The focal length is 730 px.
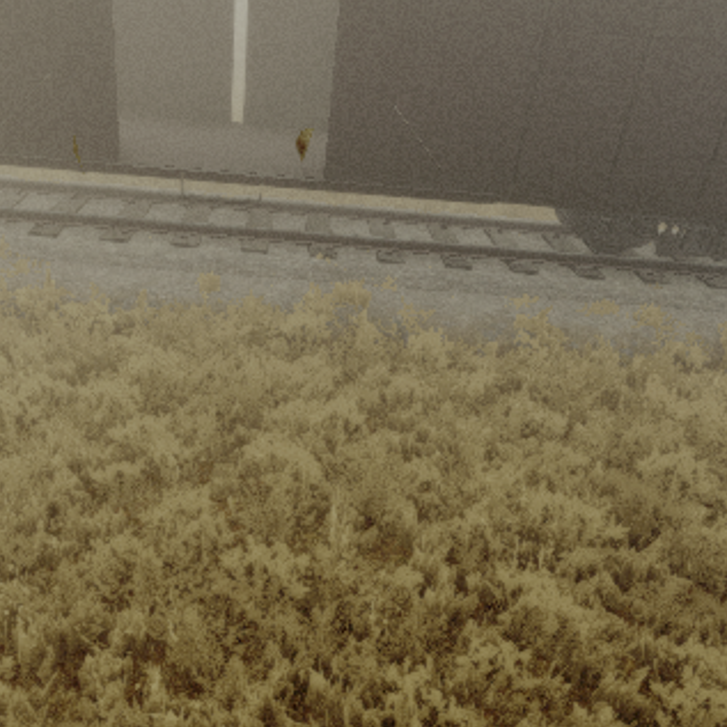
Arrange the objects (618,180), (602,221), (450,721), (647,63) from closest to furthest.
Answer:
(450,721)
(647,63)
(618,180)
(602,221)

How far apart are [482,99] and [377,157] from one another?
1.52m

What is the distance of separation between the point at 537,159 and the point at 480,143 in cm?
85

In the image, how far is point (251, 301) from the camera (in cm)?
923

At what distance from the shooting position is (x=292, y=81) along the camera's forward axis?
41.8ft

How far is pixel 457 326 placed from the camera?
10.1 metres

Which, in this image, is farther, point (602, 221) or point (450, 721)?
point (602, 221)

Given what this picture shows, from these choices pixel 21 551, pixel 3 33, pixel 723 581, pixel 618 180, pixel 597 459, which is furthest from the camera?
pixel 618 180

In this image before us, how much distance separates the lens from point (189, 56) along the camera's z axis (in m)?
12.4

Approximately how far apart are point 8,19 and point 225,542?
7202 millimetres

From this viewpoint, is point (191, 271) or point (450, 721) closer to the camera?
point (450, 721)

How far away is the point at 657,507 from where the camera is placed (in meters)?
6.73

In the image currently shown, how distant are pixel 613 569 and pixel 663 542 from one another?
20.8 inches

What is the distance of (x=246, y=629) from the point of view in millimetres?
5229

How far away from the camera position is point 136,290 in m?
9.72

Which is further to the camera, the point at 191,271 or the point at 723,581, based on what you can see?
the point at 191,271

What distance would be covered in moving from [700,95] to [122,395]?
831 cm

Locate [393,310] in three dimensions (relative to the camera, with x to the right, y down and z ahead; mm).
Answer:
(372, -699, 10106)

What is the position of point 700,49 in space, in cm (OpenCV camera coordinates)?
(423, -396, 987)

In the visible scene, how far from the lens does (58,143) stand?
31.6 feet

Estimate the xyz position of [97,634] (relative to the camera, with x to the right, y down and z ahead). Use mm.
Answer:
(-1886, 1913, 4960)

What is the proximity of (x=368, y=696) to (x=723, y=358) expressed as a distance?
24.9 ft

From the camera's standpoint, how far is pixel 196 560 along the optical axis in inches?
232
